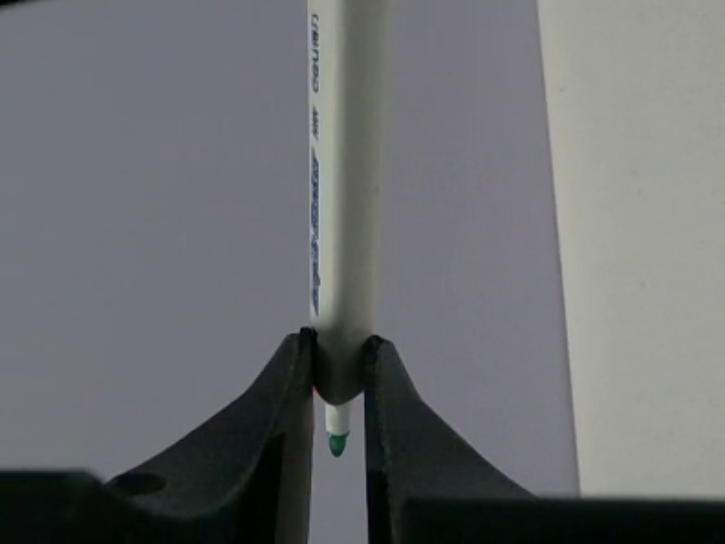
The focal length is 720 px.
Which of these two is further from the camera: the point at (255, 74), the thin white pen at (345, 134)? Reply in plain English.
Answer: Of the point at (255, 74) and the thin white pen at (345, 134), the one with the larger depth is the point at (255, 74).
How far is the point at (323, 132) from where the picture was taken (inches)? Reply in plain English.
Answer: The point at (323, 132) has a depth from the camera of 4.7 in.
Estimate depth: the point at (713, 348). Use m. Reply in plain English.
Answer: The point at (713, 348) has a depth from the camera of 0.444 m.
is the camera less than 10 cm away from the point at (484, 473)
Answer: yes
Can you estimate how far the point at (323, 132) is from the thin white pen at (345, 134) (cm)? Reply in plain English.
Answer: The estimated distance from the point at (323, 132) to the thin white pen at (345, 134) is 0.4 cm.
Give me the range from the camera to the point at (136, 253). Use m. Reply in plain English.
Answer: In camera coordinates, the point at (136, 253) has a depth of 0.608 m.
